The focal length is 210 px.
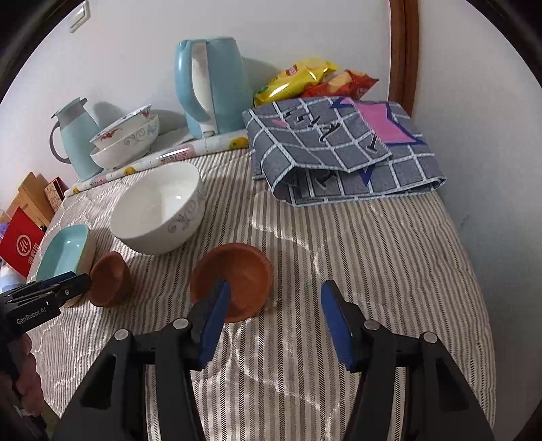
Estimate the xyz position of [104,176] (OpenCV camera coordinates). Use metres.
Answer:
(-0.399, -0.127, 0.352)

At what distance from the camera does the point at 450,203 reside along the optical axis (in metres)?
0.317

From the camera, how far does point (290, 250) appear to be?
21.1 centimetres

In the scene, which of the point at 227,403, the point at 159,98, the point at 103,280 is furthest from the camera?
the point at 159,98

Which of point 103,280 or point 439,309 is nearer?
point 439,309

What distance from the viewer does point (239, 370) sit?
14.4cm

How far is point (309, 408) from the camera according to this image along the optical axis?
0.119 m

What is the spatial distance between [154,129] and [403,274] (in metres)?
0.523

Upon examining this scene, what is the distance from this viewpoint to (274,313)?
17.3 cm

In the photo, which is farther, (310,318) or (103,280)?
(103,280)

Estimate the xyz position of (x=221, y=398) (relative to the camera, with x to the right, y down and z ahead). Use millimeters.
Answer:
(-45, 139, 128)

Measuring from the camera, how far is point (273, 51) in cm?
34.3

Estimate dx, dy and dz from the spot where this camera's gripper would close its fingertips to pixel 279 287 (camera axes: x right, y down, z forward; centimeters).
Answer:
(0.2, 1.6, 5.8)

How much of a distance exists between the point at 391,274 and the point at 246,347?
15.3cm

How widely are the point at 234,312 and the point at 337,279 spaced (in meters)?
0.098

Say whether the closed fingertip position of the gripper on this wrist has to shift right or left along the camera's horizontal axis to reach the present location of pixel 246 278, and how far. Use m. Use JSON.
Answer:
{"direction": "left", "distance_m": 0.027}

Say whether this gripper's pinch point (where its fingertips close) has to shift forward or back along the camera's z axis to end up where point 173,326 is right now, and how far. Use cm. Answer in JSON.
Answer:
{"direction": "back", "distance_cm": 5.7}

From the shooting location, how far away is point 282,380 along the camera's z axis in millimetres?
136

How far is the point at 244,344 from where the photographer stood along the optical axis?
15.8 centimetres

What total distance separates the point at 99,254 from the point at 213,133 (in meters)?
0.287

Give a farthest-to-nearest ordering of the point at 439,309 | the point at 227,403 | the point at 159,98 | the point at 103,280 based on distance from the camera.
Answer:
the point at 159,98 > the point at 103,280 > the point at 439,309 > the point at 227,403

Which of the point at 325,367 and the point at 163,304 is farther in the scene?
the point at 163,304

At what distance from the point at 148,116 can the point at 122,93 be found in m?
0.170

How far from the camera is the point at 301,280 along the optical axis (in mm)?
190

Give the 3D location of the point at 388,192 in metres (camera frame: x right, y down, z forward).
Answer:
(0.144, -0.049, 0.237)

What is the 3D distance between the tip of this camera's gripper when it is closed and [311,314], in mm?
61

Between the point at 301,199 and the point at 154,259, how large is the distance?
0.192 metres
